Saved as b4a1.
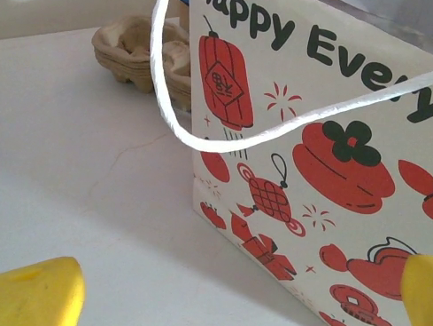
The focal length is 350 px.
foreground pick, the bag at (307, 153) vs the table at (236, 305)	The bag
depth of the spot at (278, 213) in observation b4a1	245 millimetres
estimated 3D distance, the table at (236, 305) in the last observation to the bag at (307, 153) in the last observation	181 millimetres
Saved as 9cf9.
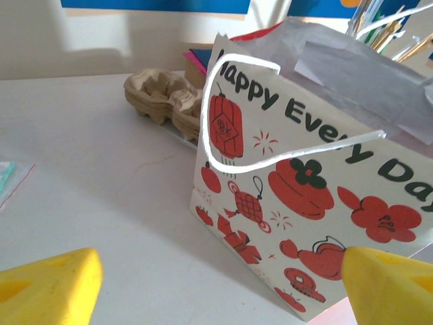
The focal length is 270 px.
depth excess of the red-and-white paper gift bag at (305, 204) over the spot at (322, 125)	46 millimetres
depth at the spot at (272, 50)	279 millimetres
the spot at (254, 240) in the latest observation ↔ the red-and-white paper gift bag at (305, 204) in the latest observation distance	98 millimetres
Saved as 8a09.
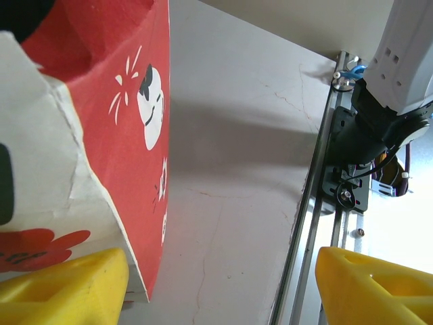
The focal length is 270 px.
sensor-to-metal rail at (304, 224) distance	338 millimetres
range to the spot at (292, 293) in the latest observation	287 millimetres
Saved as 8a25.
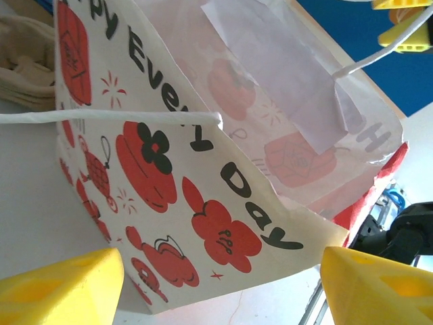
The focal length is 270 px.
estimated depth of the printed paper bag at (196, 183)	124 millimetres
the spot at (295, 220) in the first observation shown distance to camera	236 millimetres
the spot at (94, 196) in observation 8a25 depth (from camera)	245 millimetres
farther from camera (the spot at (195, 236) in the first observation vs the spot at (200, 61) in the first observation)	The spot at (195, 236) in the first observation
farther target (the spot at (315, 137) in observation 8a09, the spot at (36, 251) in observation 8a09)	The spot at (315, 137) in observation 8a09
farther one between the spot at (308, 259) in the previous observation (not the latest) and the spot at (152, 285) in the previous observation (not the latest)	The spot at (308, 259) in the previous observation (not the latest)
